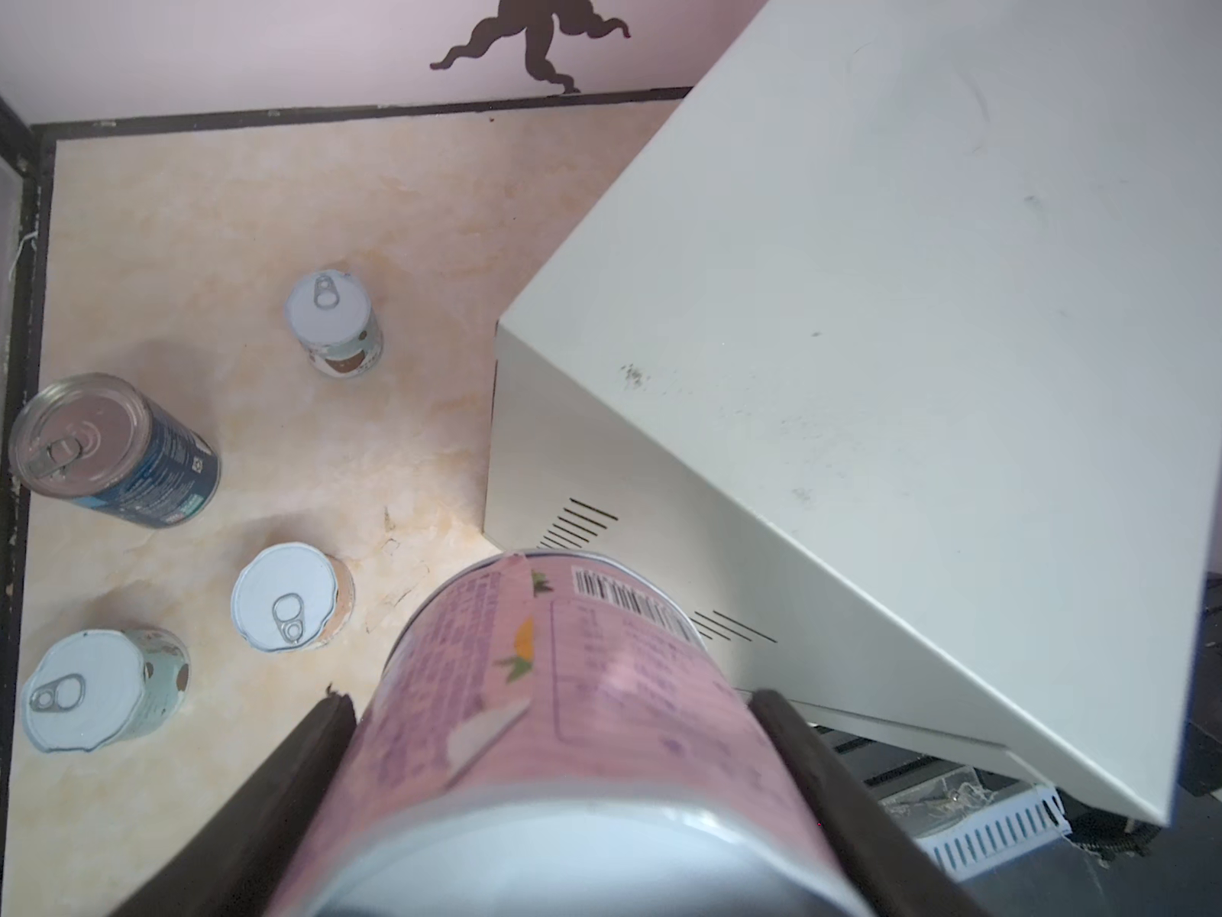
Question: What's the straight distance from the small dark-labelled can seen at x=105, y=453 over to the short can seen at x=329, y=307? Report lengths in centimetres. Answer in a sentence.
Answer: In the real scene, the small dark-labelled can seen at x=105, y=453 and the short can seen at x=329, y=307 are separated by 19.5 cm, point to point.

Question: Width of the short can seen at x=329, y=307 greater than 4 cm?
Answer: yes

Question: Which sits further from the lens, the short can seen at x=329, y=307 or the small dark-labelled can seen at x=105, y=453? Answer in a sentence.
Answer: Given the small dark-labelled can seen at x=105, y=453 and the short can seen at x=329, y=307, the farther one from the lens is the short can.

